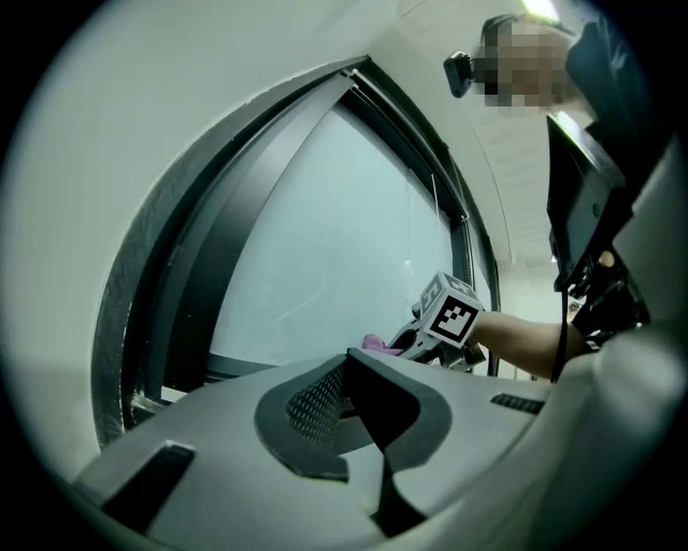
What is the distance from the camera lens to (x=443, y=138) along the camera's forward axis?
3.357ft

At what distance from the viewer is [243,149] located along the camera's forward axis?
5.62 inches

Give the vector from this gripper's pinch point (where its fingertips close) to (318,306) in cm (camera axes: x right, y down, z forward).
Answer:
(-5.1, -0.4, 14.8)

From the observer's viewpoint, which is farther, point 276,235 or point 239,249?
point 276,235

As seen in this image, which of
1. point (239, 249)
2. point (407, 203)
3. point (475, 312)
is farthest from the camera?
point (407, 203)

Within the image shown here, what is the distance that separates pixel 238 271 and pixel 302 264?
0.096 meters

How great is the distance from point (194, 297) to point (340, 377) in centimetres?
13.4

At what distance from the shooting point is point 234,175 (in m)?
0.136

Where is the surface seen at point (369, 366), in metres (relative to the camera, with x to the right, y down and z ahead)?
(0.013, 0.050, 0.082)

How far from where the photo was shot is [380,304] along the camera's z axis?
0.350 metres

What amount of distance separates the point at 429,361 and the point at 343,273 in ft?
0.682

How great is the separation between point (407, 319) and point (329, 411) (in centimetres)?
37.5

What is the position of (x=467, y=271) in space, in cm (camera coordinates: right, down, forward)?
(54.9, -1.8, 63.2)

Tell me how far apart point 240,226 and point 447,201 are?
0.864 meters

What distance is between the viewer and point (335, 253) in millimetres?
296

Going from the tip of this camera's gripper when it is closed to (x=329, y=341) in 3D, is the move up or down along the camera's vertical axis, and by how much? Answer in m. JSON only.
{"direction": "down", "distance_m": 0.058}

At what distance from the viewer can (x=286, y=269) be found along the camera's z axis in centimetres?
23.3

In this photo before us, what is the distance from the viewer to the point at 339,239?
30.7 cm

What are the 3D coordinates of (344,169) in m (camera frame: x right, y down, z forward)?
(-0.002, -0.255, 0.349)

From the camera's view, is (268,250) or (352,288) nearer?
(268,250)

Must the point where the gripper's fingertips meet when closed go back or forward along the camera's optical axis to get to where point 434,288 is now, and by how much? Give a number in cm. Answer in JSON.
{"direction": "forward", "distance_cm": 9.6}

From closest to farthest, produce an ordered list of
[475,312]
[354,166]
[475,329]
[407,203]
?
1. [475,312]
2. [475,329]
3. [354,166]
4. [407,203]

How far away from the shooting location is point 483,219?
1604 mm

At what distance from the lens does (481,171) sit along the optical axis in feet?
3.812

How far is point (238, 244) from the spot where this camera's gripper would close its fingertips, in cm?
13.8

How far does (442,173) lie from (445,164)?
2.122ft

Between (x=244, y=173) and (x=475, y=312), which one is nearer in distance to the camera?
(x=244, y=173)
